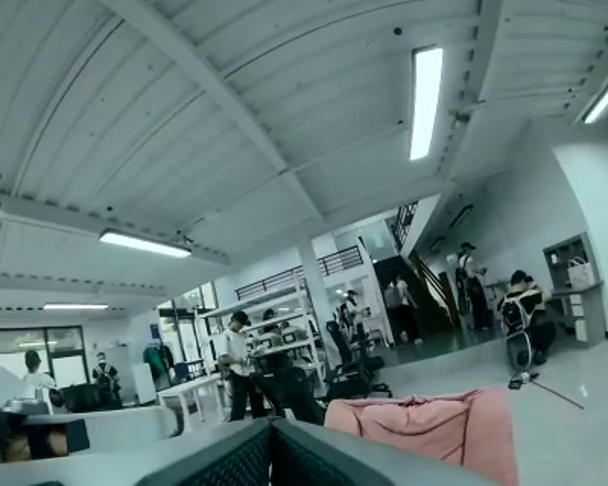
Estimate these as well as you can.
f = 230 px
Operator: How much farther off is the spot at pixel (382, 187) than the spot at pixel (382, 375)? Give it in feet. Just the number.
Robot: 1.8
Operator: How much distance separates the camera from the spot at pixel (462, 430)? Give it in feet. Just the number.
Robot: 1.5
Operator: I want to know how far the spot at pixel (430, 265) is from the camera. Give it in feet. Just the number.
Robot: 17.8
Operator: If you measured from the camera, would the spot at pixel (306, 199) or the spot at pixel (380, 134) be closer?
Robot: spot at pixel (380, 134)
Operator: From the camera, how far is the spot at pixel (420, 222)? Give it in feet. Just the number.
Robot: 15.7
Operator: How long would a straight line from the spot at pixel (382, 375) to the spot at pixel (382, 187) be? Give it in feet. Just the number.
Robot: 9.2
